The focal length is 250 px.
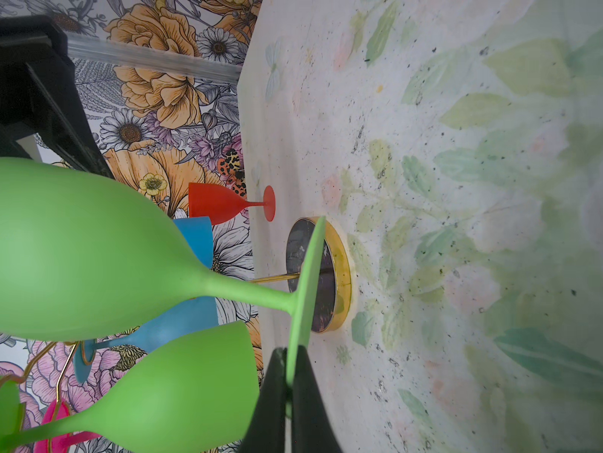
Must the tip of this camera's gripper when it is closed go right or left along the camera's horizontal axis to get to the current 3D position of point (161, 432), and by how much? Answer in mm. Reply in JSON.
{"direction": "left", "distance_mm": 87}

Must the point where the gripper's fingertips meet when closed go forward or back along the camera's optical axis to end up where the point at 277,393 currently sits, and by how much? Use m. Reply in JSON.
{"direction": "back", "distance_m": 0.023}

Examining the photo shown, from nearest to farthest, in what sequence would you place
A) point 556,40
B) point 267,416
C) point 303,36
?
point 267,416 → point 556,40 → point 303,36

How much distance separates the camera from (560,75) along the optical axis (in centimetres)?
14.3

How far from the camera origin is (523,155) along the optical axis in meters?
0.159

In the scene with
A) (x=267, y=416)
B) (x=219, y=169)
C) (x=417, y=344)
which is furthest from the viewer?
(x=219, y=169)

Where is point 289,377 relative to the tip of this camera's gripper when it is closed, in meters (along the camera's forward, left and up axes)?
(-0.016, -0.002, 0.005)

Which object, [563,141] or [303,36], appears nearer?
[563,141]

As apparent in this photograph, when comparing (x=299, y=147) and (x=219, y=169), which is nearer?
(x=299, y=147)

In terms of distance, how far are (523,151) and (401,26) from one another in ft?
0.491

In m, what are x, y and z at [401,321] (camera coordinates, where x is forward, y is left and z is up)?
(0.251, -0.095, -0.084)

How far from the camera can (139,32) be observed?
25.07 inches

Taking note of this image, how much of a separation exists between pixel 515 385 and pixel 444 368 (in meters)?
0.049

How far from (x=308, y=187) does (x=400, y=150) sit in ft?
0.589

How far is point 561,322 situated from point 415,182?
12.3 centimetres

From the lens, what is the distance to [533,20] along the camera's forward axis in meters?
0.150

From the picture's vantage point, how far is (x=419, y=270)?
9.02 inches

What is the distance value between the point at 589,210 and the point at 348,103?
0.228 m

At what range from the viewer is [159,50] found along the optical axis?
69.9 centimetres

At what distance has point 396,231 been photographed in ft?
0.819

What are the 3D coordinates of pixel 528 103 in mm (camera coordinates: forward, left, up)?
(155, -134, 68)

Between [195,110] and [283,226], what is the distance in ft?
1.676

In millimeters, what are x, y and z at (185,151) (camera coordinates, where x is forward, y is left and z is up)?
(720, 341, 204)

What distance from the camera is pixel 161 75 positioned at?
2.394 feet

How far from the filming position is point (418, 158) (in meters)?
0.223

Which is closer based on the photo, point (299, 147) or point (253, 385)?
point (253, 385)

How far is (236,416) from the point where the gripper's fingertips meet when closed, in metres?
0.123
